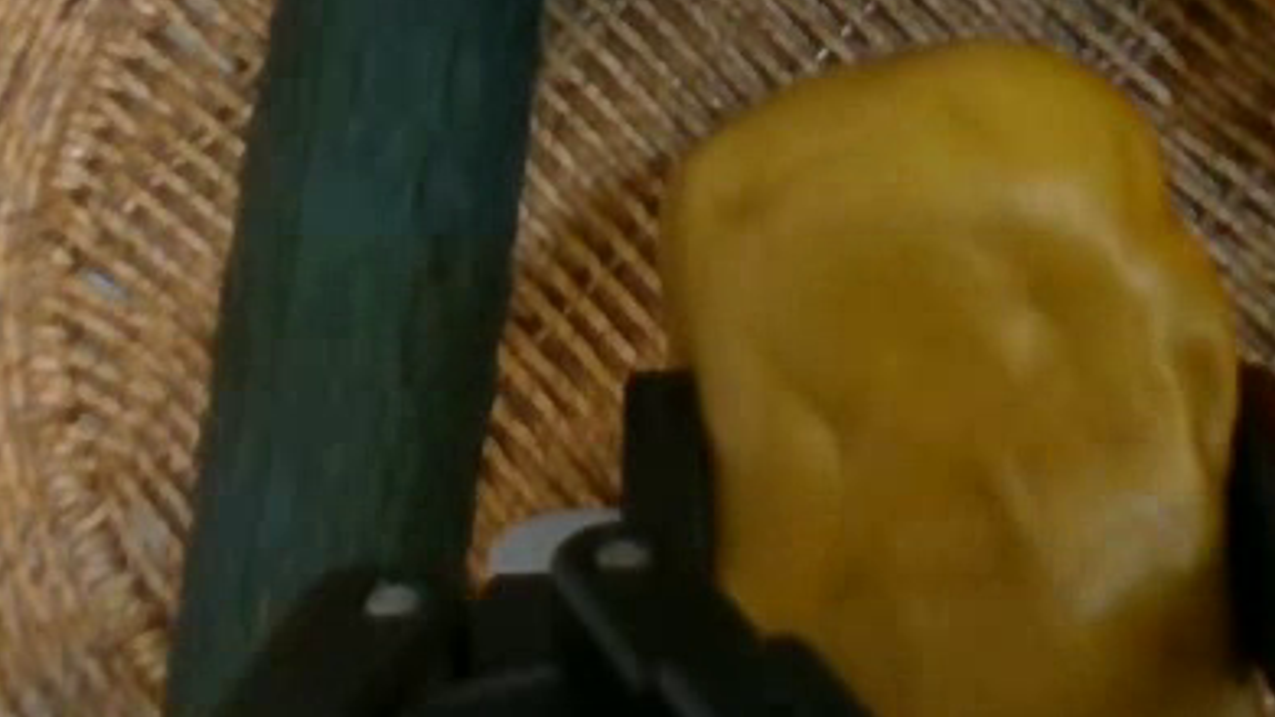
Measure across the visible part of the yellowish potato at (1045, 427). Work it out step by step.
True span ≈ 4.4 cm
Edges: (719, 496), (1236, 388)
Span in the image = √((1236 − 719)² + (496 − 388)²) = 528 px
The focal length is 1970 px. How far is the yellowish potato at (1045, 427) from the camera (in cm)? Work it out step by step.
Depth = focal length × true span ÷ span in the image = 1970 × 4.4 ÷ 528 = 16.4 cm
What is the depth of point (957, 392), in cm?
16.4
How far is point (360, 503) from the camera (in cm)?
26.9
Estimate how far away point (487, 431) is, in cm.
29.2
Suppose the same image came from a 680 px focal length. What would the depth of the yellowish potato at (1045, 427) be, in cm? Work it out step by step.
Depth = focal length × true span ÷ span in the image = 680 × 4.4 ÷ 528 = 5.7 cm
